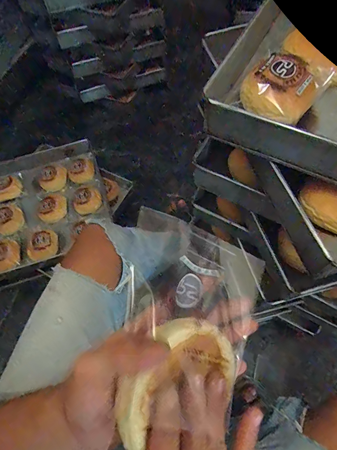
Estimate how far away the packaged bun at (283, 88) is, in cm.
35.5
